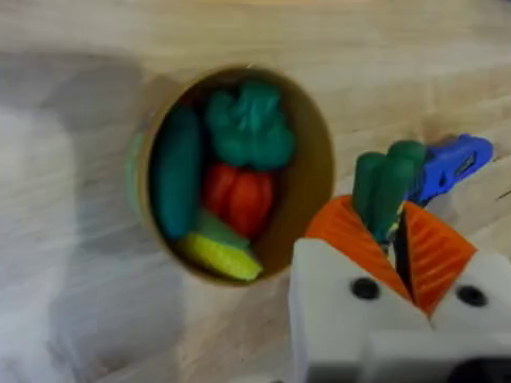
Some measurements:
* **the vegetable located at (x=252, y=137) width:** 51 millimetres
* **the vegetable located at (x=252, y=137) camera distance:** 253 millimetres
